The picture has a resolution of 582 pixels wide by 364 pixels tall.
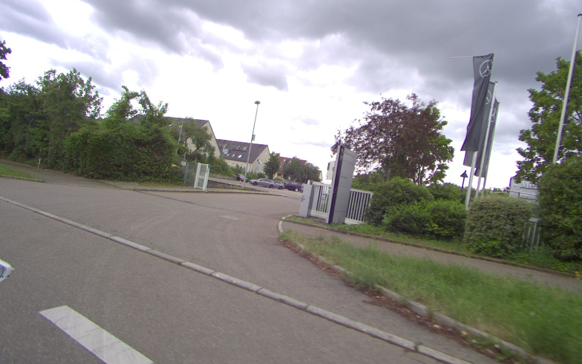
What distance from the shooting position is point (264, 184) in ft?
162

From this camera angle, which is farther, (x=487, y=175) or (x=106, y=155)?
(x=106, y=155)

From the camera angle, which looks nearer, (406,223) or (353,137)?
(406,223)

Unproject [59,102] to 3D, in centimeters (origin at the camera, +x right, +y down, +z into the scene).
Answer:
(-1640, -592, 2103)

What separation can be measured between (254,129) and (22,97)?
19.7 m

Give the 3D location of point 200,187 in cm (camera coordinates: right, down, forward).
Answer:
(-683, -22, 2225)

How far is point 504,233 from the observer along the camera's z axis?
861 centimetres

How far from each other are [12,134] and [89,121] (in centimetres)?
1159

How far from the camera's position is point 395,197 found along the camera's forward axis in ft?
37.3

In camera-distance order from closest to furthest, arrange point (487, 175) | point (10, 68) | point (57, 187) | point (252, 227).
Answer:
point (252, 227) < point (57, 187) < point (487, 175) < point (10, 68)

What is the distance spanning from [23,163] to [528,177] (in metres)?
36.7

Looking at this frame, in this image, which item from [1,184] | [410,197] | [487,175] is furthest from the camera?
[487,175]

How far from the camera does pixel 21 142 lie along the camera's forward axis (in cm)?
2500

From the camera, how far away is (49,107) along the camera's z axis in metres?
20.4

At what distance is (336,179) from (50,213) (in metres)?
9.11

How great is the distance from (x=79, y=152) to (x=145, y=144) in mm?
4048

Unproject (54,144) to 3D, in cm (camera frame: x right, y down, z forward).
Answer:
(-1757, -325, 2209)

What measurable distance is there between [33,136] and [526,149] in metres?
34.2

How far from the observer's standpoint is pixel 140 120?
22056mm

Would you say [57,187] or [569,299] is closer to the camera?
[569,299]

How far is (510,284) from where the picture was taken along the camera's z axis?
5.47 m

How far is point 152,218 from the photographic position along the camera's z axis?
9265mm

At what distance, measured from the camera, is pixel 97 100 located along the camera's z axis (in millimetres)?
23750
